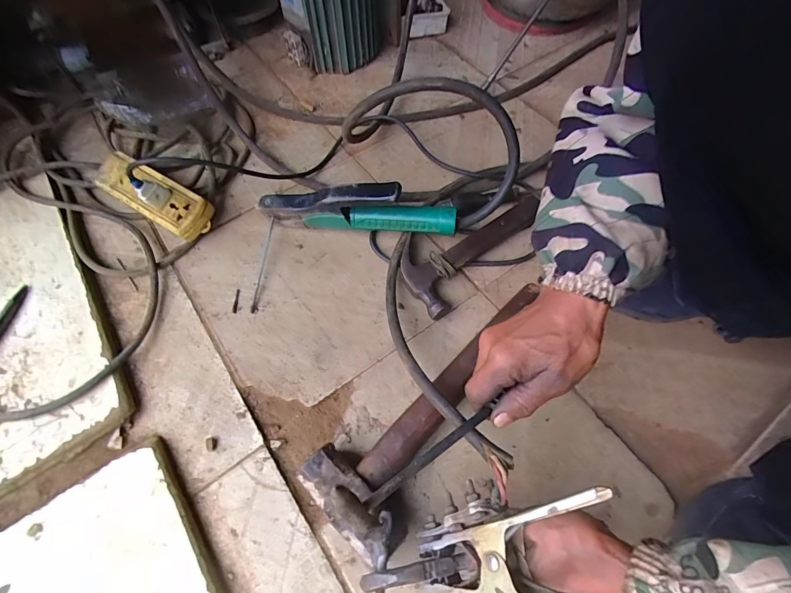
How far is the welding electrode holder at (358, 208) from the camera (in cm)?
48.3
